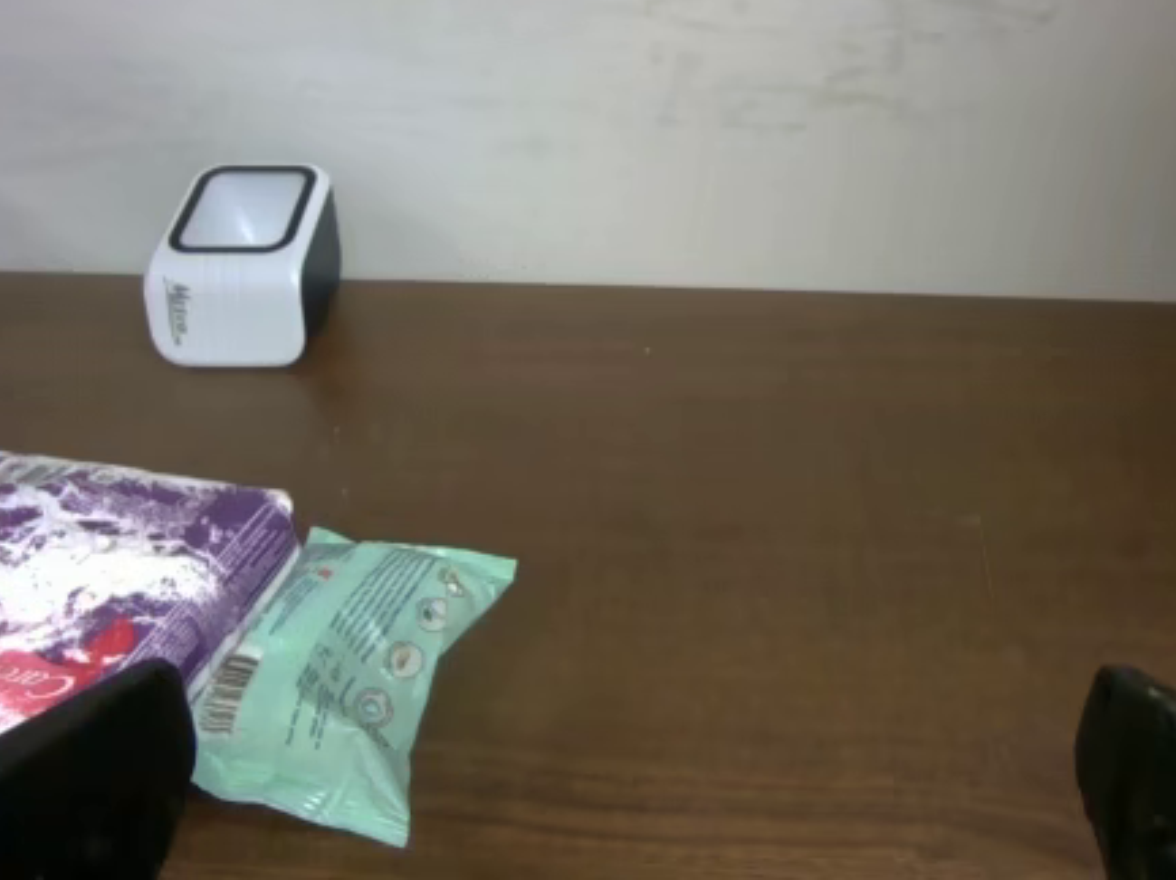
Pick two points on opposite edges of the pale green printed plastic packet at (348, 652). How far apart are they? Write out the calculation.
True size ≈ 9.6 cm
Edges: (284, 811), (392, 544)
Apparent size = √((392 - 284)² + (811 - 544)²) = 288 px
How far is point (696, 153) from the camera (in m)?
0.58
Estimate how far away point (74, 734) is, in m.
0.08
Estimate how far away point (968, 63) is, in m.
0.54
